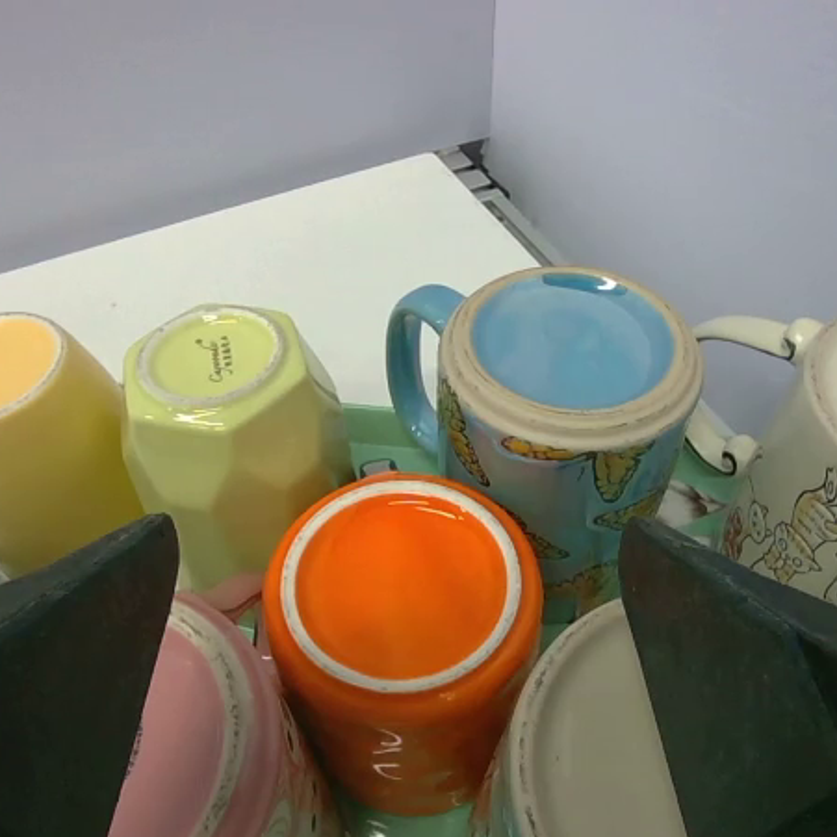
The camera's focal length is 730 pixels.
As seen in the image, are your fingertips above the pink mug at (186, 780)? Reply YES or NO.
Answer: YES.
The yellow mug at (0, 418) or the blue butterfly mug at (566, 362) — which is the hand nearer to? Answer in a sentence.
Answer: Comparing distances from the fingertips to the yellow mug at (0, 418) and to the blue butterfly mug at (566, 362), the shorter one belongs to the blue butterfly mug.
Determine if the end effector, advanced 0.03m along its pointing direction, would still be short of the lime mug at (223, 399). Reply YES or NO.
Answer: YES
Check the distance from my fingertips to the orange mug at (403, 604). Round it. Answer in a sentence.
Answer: The distance separating the orange mug at (403, 604) from the fingertips is 0.06m.
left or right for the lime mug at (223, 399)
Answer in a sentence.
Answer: With the gripper as reference, the lime mug at (223, 399) sits to the left.
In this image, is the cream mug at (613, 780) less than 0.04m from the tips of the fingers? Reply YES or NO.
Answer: NO
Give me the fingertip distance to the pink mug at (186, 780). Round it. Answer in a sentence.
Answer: The gap between the jaw tips and the pink mug at (186, 780) is about 0.07m.
